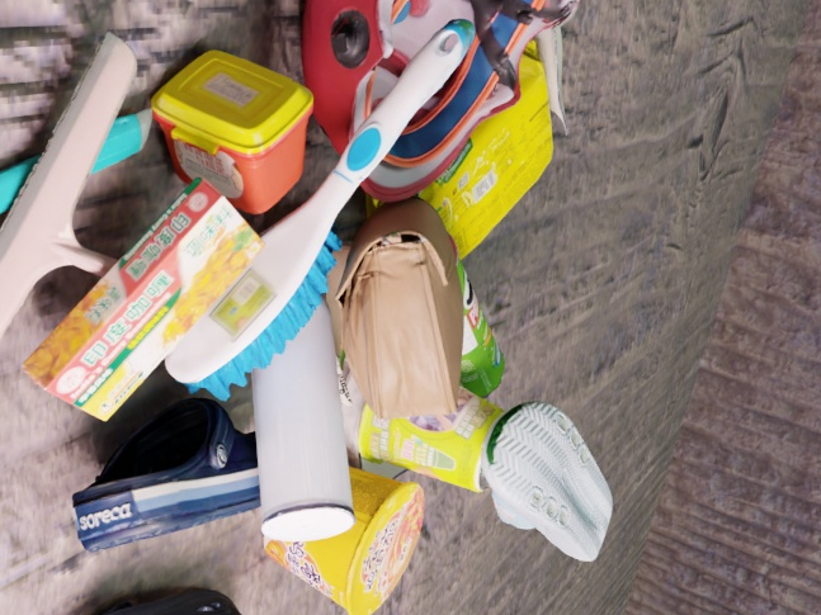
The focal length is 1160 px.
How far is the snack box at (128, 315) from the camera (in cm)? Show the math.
Edge pixels: (234, 208), (59, 399)
Actual size parallel to the image plane ≈ 16.1 cm
Apparent size = √((234 − 59)² + (399 − 208)²) = 259 px
Depth = focal length × actual size / apparent size = 1160 × 16.1 / 259 = 72.1 cm
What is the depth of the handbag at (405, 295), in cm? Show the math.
Edge pixels: (399, 201), (408, 419)
Actual size parallel to the image plane ≈ 16.6 cm
Apparent size = √((408 − 399)² + (419 − 201)²) = 218 px
Depth = focal length × actual size / apparent size = 1160 × 16.6 / 218 = 88.3 cm
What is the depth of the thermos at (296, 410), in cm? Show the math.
Edge pixels: (318, 306), (343, 533)
Actual size parallel to the image plane ≈ 17.1 cm
Apparent size = √((343 − 318)² + (533 − 306)²) = 228 px
Depth = focal length × actual size / apparent size = 1160 × 17.1 / 228 = 87.0 cm
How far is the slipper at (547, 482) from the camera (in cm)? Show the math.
Edge pixels: (552, 405), (553, 546)
Actual size parallel to the image plane ≈ 13.4 cm
Apparent size = √((553 − 552)² + (546 − 405)²) = 141 px
Depth = focal length × actual size / apparent size = 1160 × 13.4 / 141 = 110.2 cm
